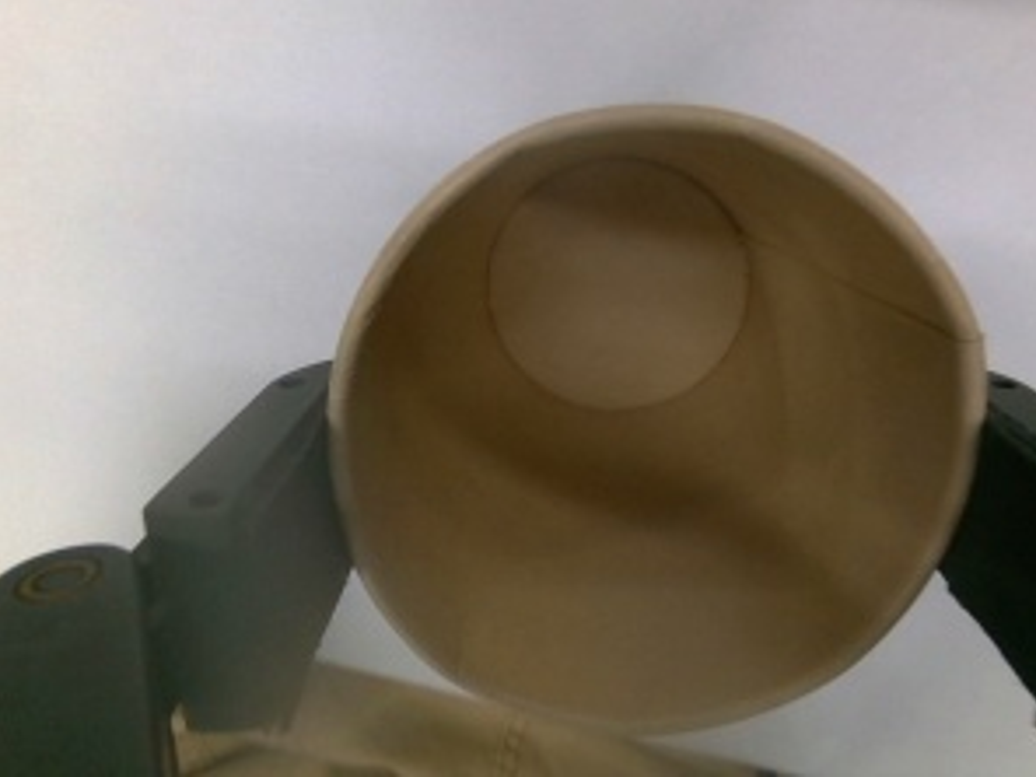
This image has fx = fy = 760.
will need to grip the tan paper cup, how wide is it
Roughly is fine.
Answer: 6 cm.
